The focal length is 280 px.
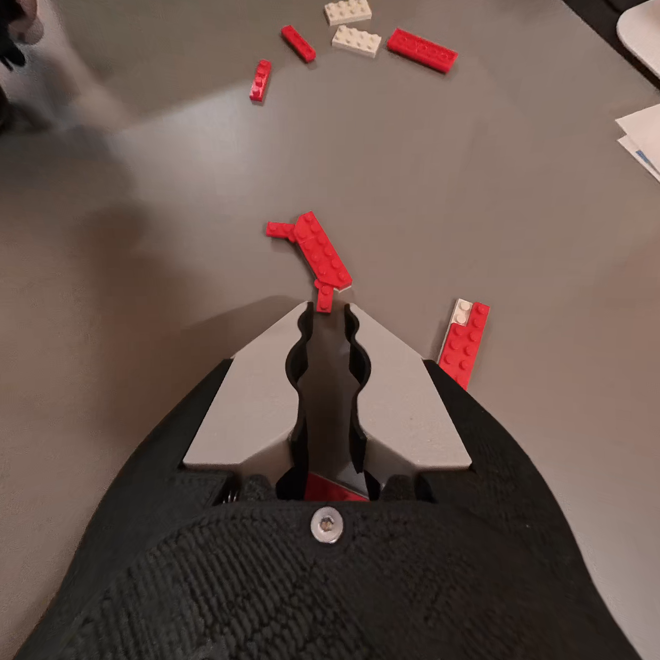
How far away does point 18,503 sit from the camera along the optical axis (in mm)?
130

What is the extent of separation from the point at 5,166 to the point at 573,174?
357mm

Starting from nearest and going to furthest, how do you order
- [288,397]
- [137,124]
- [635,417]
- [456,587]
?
[456,587] < [288,397] < [635,417] < [137,124]

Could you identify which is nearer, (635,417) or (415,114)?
(635,417)

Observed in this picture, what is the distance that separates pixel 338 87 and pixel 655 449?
0.926 ft

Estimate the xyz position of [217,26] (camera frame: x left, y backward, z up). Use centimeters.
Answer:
(8.2, -20.5, 22.1)

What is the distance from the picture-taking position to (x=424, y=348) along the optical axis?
5.98 inches

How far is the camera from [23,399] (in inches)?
5.55

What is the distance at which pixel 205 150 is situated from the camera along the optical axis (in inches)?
7.06

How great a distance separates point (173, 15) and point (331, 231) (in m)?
0.21

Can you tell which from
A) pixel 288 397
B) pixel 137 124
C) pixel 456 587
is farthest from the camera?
pixel 137 124

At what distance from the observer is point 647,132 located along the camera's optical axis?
189 millimetres

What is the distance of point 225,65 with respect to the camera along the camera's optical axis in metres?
0.20

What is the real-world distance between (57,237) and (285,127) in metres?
0.15

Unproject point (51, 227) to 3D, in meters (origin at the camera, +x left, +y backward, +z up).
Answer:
(0.163, -0.164, 0.060)

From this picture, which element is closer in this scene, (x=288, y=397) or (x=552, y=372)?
(x=288, y=397)

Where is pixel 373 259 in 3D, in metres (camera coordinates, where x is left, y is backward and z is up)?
(-0.026, -0.164, 0.041)

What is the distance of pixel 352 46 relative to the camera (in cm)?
19.9

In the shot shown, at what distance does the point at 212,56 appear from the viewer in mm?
198

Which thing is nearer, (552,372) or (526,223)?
(552,372)

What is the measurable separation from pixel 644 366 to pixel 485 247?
105mm

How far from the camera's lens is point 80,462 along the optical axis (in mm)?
135

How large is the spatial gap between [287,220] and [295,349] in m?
0.10
